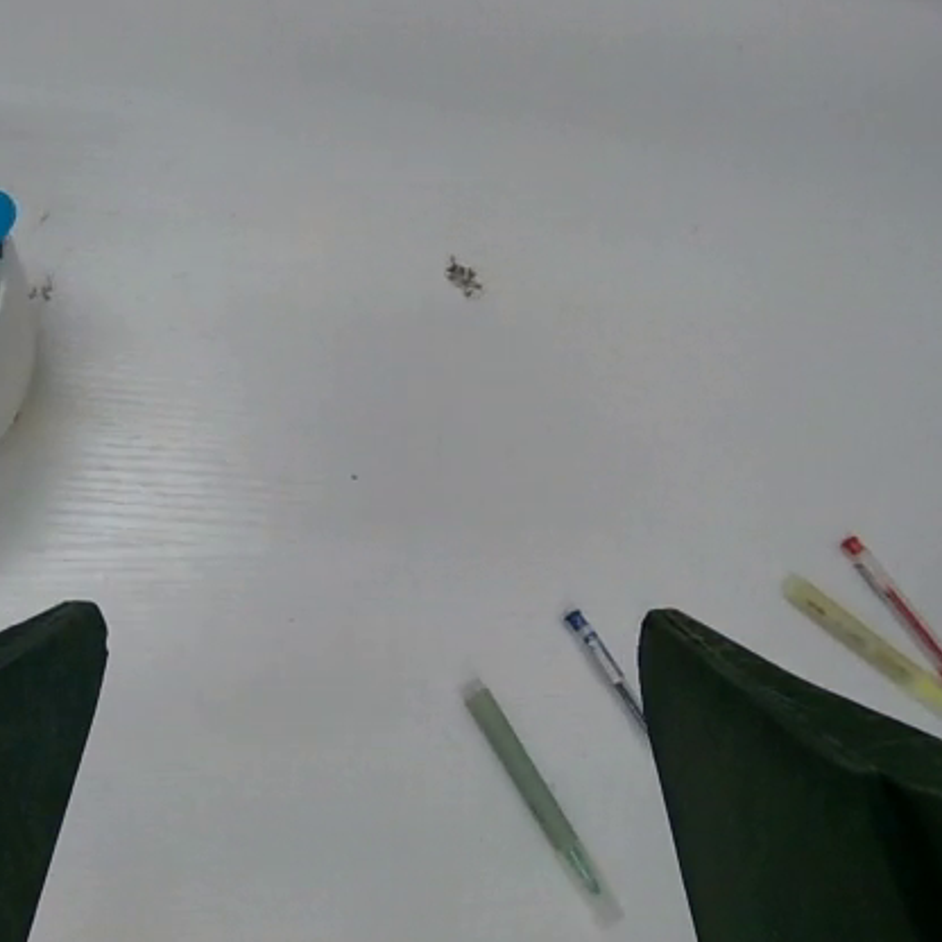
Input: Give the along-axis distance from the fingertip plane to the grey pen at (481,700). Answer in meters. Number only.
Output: 0.104
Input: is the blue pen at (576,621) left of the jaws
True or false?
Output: false
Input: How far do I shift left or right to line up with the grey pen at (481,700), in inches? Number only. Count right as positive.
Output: +1.6
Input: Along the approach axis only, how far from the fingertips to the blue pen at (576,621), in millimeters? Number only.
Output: 140
